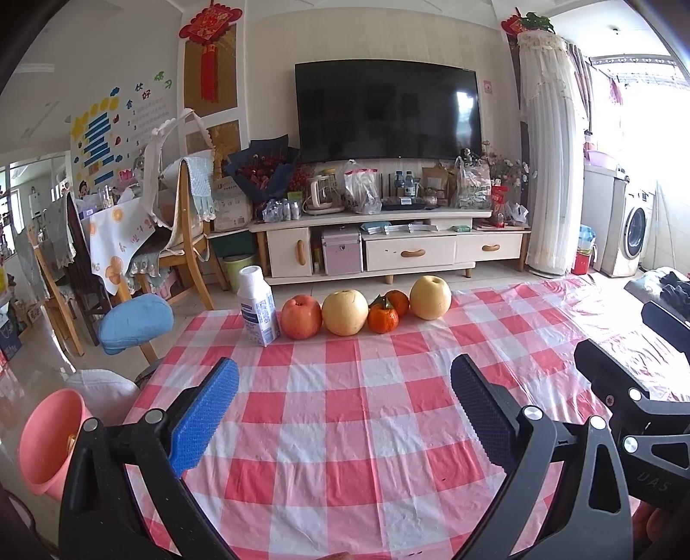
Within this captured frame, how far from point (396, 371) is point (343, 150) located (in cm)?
147.1

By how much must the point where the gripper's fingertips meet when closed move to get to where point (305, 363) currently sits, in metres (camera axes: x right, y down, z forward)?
(-0.064, 0.087, 0.268)

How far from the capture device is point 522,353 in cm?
35.7

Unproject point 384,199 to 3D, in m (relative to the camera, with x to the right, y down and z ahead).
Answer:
(0.230, -0.517, 1.535)

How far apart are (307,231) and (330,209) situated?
183mm

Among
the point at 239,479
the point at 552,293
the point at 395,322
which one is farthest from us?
the point at 552,293

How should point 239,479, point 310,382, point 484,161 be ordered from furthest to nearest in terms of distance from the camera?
point 484,161
point 310,382
point 239,479

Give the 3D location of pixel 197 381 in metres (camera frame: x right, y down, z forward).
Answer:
(-0.238, 0.155, 0.356)

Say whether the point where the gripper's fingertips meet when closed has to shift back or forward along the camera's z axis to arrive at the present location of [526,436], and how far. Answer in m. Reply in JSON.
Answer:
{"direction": "back", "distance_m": 0.073}

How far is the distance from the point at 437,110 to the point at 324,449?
1.834 metres

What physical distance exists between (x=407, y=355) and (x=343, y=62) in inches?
67.23

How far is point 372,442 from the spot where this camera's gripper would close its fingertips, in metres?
0.200

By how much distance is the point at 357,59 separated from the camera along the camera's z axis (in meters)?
1.214

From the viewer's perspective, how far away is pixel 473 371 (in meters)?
0.092

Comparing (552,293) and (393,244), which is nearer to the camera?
(552,293)

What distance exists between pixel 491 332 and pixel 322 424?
1.077ft

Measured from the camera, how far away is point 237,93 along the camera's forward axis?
4.237ft

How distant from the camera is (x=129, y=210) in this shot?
998mm

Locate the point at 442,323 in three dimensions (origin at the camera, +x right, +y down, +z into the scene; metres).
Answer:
(0.176, 0.071, 0.463)

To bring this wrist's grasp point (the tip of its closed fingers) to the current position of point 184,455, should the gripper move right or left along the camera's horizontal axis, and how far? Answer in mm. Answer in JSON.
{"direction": "left", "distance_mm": 50}

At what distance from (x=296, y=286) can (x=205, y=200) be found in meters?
0.752

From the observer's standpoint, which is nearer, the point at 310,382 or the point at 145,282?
the point at 310,382

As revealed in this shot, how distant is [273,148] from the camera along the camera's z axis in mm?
1430

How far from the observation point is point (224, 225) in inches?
59.18

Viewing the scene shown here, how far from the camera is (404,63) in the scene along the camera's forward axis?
4.026ft

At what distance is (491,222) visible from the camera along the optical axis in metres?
1.494

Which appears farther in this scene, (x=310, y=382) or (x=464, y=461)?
(x=310, y=382)
